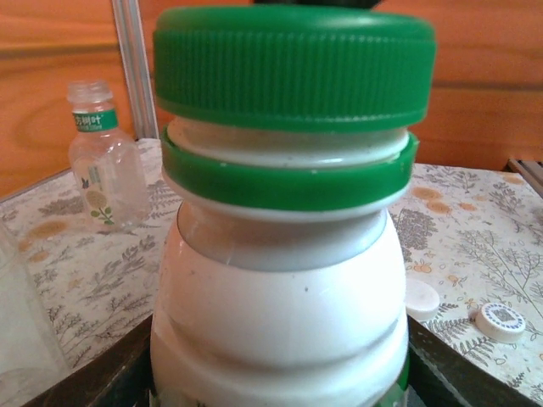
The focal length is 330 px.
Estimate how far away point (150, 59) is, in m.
0.70
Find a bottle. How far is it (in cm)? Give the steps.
Pixel: (104, 154)
Endpoints: (85, 81), (122, 230)
Size in the image = √((122 − 85)² + (230 − 81)²) = 154 px
True size ≈ 16.0 cm
Depth = focal length × true size ÷ size in the image = 330 × 16.0 ÷ 154 = 34.3 cm
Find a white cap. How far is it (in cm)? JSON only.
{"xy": [498, 321], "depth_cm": 24.2}
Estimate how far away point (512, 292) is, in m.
0.28
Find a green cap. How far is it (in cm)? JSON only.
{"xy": [293, 68], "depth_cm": 4.2}
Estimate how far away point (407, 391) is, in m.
0.07
